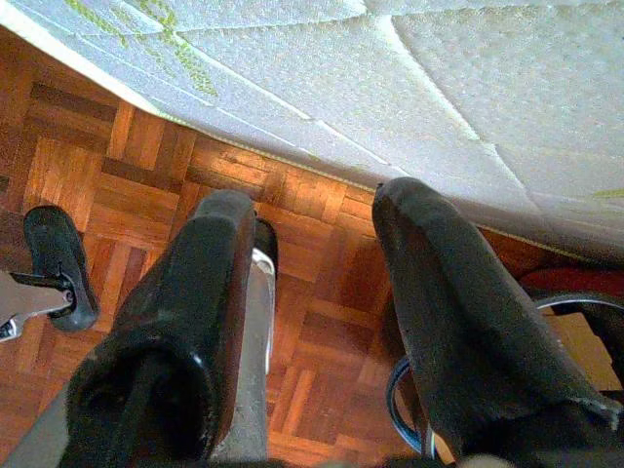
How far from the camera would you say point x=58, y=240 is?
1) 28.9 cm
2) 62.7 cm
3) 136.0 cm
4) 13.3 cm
2
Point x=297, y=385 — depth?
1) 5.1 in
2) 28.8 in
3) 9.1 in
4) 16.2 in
2
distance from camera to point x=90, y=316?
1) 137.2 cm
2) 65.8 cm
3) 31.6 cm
2
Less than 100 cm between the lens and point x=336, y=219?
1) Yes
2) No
1
